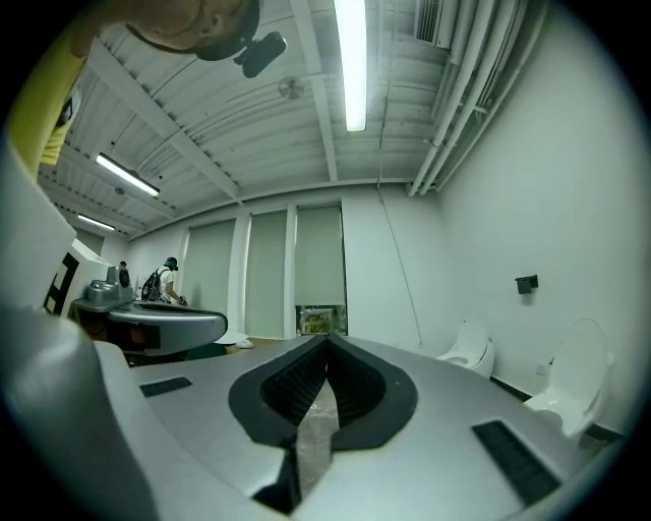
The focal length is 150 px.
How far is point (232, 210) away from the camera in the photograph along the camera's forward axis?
2.436m

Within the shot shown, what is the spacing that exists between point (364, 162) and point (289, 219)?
1364 millimetres

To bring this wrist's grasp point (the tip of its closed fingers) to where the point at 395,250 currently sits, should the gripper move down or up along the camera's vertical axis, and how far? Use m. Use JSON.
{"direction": "up", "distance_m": 0.175}

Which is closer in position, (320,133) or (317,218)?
(320,133)

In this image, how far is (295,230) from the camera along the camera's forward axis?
2.296 m

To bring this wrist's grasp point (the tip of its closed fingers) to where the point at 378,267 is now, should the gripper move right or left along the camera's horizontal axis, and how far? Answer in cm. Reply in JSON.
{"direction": "right", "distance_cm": 67.5}

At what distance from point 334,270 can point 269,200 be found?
1601mm

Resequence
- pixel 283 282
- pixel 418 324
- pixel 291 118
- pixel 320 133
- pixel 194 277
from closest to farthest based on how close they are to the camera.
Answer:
1. pixel 291 118
2. pixel 320 133
3. pixel 418 324
4. pixel 283 282
5. pixel 194 277

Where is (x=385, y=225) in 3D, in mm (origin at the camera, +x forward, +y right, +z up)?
(2021, 804, 479)

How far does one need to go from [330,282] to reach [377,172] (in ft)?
5.652

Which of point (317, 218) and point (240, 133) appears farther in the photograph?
point (317, 218)

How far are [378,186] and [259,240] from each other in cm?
204.2

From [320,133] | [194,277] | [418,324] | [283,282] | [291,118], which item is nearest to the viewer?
[291,118]

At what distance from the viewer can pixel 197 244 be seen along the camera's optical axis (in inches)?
100.24

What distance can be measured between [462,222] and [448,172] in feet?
2.223

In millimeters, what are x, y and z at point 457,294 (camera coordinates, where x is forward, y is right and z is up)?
(1647, 1719, -455)

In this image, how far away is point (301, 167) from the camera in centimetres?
197.4

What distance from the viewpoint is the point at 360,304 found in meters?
1.844

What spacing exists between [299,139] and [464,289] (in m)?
2.703

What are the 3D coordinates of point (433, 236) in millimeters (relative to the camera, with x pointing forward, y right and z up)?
(1870, 1482, 326)

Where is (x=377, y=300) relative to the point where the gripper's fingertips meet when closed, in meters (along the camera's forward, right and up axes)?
(1.715, 0.640, -0.450)

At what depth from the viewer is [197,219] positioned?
2.531 metres

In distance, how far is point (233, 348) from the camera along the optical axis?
1307 mm

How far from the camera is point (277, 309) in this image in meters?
2.089

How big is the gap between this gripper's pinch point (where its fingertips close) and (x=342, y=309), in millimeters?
1995

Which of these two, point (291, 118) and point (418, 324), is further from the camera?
point (418, 324)

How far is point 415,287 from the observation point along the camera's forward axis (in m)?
1.776
